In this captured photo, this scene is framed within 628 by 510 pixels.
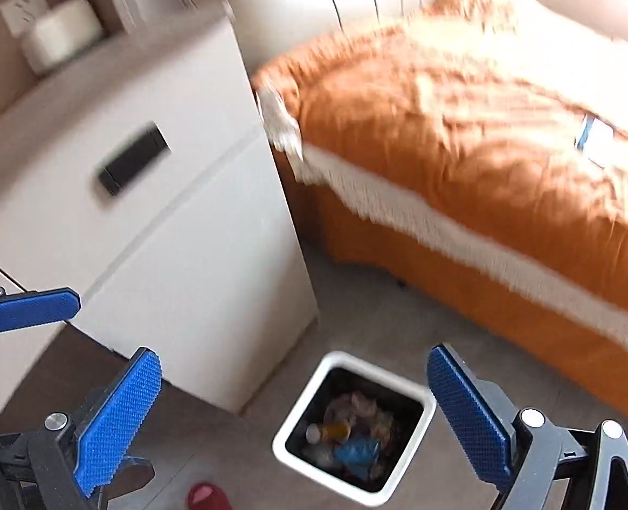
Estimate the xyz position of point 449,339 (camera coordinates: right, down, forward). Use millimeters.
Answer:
(358, 218, 797)

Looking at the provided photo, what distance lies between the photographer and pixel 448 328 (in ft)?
2.674

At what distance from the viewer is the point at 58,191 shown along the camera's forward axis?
211mm

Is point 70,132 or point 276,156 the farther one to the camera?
point 276,156

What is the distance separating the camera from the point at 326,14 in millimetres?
601

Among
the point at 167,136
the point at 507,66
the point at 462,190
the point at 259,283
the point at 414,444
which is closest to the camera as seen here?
the point at 167,136

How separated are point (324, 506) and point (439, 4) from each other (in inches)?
64.29

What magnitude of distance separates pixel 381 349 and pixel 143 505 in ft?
2.589

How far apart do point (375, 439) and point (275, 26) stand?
0.850 m

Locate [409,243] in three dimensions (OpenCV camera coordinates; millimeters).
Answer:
(184, -23, 619)

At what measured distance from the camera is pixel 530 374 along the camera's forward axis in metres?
0.691

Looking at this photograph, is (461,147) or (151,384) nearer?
(151,384)

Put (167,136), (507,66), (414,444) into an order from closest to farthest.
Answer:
(167,136) → (414,444) → (507,66)

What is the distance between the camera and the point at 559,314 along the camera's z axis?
1.521 feet

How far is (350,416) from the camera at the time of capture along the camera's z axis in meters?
0.651

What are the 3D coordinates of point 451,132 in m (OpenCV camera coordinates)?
(0.231, -0.202, 0.489)

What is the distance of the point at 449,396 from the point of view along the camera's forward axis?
9.1 centimetres

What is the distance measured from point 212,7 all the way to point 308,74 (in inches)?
14.56

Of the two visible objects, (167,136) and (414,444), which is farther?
(414,444)

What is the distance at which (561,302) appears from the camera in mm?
440

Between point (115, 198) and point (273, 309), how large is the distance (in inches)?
15.43

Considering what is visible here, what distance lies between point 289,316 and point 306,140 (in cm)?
35.4

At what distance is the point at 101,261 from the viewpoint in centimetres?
27.6
